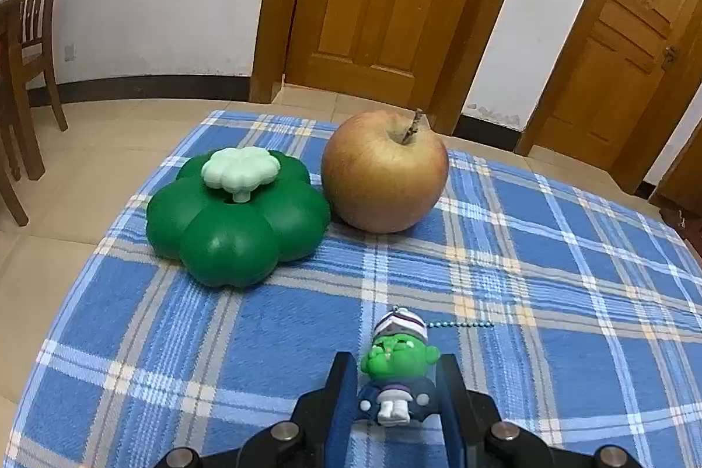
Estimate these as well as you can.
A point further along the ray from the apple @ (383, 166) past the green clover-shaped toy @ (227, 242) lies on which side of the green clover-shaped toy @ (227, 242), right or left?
left

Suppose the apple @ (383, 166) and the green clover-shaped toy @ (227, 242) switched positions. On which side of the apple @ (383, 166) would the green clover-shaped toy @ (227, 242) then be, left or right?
right

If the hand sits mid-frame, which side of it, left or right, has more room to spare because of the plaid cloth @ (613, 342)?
left

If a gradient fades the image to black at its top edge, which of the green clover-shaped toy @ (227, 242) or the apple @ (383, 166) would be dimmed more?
the apple

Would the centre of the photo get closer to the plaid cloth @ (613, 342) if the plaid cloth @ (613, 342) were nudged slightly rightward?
no

